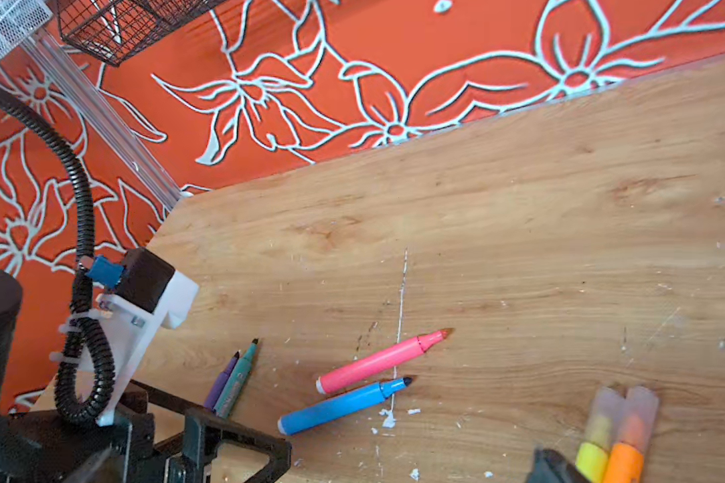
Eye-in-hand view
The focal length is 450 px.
Should a hand pushing the purple pen at pixel column 216, row 390 toward the gripper rest on its left side, camera's view?
Answer: Yes.
Which way should the wrist shift in the image, left or right, to go from hovering above the orange pen at pixel column 622, row 476 to hovering above the purple pen at pixel column 216, row 390?
Answer: Left.
Which side edge, right or left, would the orange pen at pixel column 622, row 476 leave the frame through if it took the shortest horizontal path out?
Answer: Right.
If a flash went off at the camera, which object would its light reach first, the orange pen at pixel column 622, row 476 or the pink pen at pixel column 399, row 354?
Answer: The orange pen.
